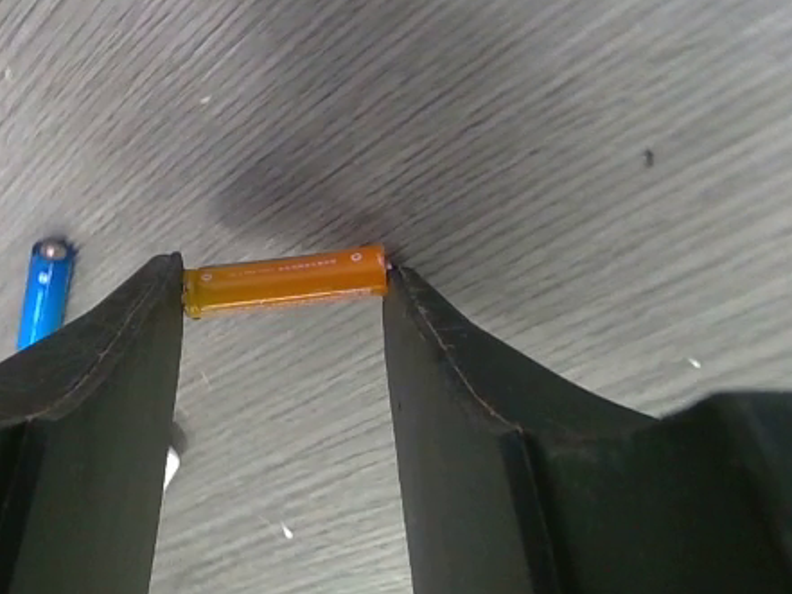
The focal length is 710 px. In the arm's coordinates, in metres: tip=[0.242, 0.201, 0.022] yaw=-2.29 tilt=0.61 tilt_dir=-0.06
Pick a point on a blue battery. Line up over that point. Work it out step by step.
Blue battery: pixel (52, 253)
Going straight down, the gripper lands at: (284, 283)
Error right in the picture ≈ -0.063 m
Error up in the picture ≈ -0.006 m (as if seen from straight overhead; perspective puts the point's pixel above the landing spot)
Picture right, in the arm's axes = (cos(yaw), sin(yaw)) = (cos(-2.29), sin(-2.29)) = (-0.659, -0.752)
Picture up, in the arm's axes = (-sin(yaw), cos(yaw)) = (0.752, -0.659)
Move = error right × picture right + error up × picture up = -0.063 × (-0.659, -0.752) + (-0.006) × (0.752, -0.659) = (0.037, 0.051) m
New position = tip + move = (0.242, 0.201) + (0.037, 0.051) = (0.279, 0.252) m
Distance to move = √(0.037² + 0.051²) = 0.063 m
Lined up before moving (within 0.02 m)? 0.063 ≥ 0.02, so no
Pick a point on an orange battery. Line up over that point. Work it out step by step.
Orange battery: pixel (352, 271)
Going straight down, the gripper lands at: (284, 283)
Error right in the picture ≈ 0.015 m
Error up in the picture ≈ 0.006 m
Picture right, in the arm's axes = (cos(yaw), sin(yaw)) = (cos(-2.29), sin(-2.29)) = (-0.659, -0.752)
Picture up, in the arm's axes = (-sin(yaw), cos(yaw)) = (0.752, -0.659)
Move = error right × picture right + error up × picture up = 0.015 × (-0.659, -0.752) + 0.006 × (0.752, -0.659) = (-0.005, -0.015) m
New position = tip + move = (0.242, 0.201) + (-0.005, -0.015) = (0.237, 0.186) m
Distance to move = √((-0.005)² + (-0.015)²) = 0.016 m
Lined up before moving (within 0.02 m)? 0.016 < 0.02, so yes
